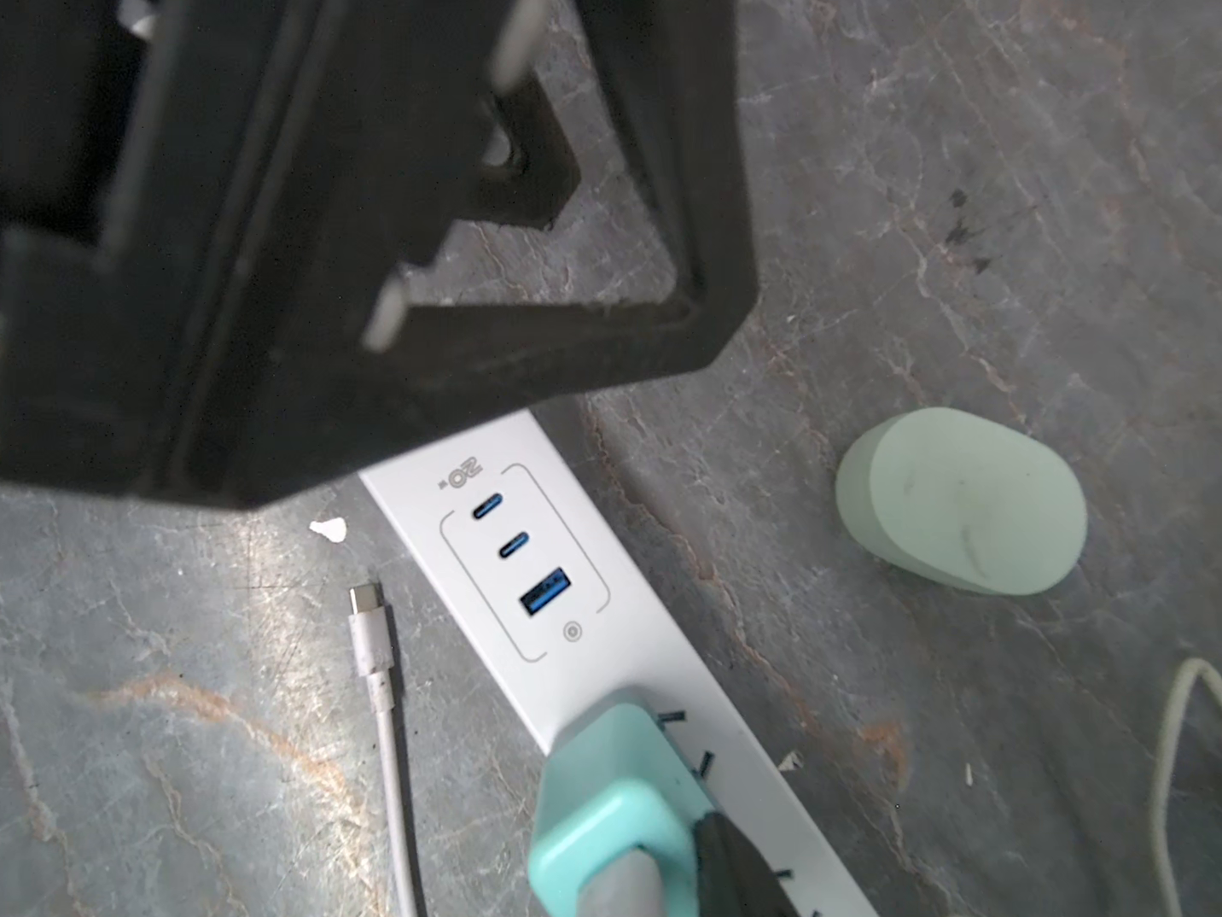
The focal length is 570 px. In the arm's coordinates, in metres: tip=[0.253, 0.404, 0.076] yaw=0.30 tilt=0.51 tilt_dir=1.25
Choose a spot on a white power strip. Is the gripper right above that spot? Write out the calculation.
White power strip: at (552, 561)
Spot straight below the gripper: (576, 821)
Error right in the picture: about 0.009 m, after correcting for the viewing angle (in raw pixels, the point is left of the landing spot)
Error up in the picture: about 0.032 m
Picture right, in the arm's axes = (cos(yaw), sin(yaw)) = (cos(0.30), sin(0.30)) = (0.955, 0.296)
Picture up, in the arm's axes = (-sin(yaw), cos(yaw)) = (-0.296, 0.955)
Move = error right * picture right + error up * picture up = 0.009 * (0.955, 0.296) + 0.032 * (-0.296, 0.955) = (-0.001, 0.033) m
New position = tip + move = (0.253, 0.404) + (-0.001, 0.033) = (0.252, 0.437) m
Distance to move = sqrt((-0.001)^2 + 0.033^2) = 0.033 m
Lined up (within 0.02 m)? 0.033 >= 0.02, so no
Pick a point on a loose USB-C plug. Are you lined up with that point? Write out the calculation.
Loose USB-C plug: at (369, 606)
Spot straight below the gripper: (576, 821)
Error right in the picture: about -0.035 m
Error up in the picture: about 0.017 m
Picture right, in the arm's axes = (cos(yaw), sin(yaw)) = (cos(0.30), sin(0.30)) = (0.955, 0.296)
Picture up, in the arm's axes = (-sin(yaw), cos(yaw)) = (-0.296, 0.955)
Move = error right * picture right + error up * picture up = -0.035 * (0.955, 0.296) + 0.017 * (-0.296, 0.955) = (-0.038, 0.006) m
New position = tip + move = (0.253, 0.404) + (-0.038, 0.006) = (0.215, 0.410) m
Distance to move = sqrt((-0.038)^2 + 0.006^2) = 0.038 m
Lined up (within 0.02 m)? 0.038 >= 0.02, so no
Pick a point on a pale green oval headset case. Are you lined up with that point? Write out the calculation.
Pale green oval headset case: at (961, 501)
Spot straight below the gripper: (576, 821)
Error right in the picture: about 0.139 m
Error up in the picture: about 0.045 m
Picture right, in the arm's axes = (cos(yaw), sin(yaw)) = (cos(0.30), sin(0.30)) = (0.955, 0.296)
Picture up, in the arm's axes = (-sin(yaw), cos(yaw)) = (-0.296, 0.955)
Move = error right * picture right + error up * picture up = 0.139 * (0.955, 0.296) + 0.045 * (-0.296, 0.955) = (0.119, 0.084) m
New position = tip + move = (0.253, 0.404) + (0.119, 0.084) = (0.372, 0.488) m
Distance to move = sqrt(0.119^2 + 0.084^2) = 0.146 m
Lined up (within 0.02 m)? 0.146 >= 0.02, so no
